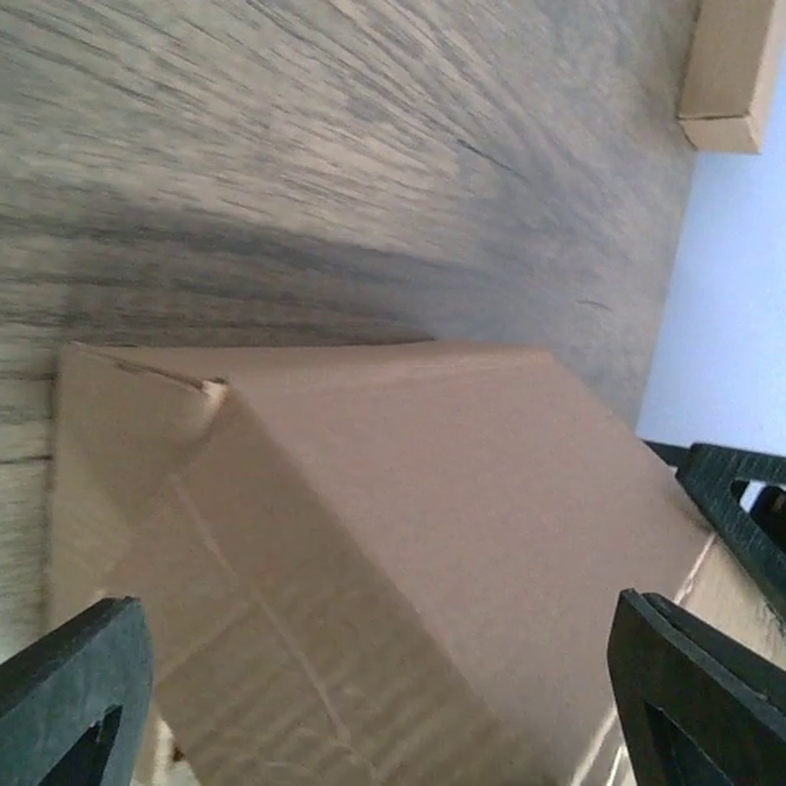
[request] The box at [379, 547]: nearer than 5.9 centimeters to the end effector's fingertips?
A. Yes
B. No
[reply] A
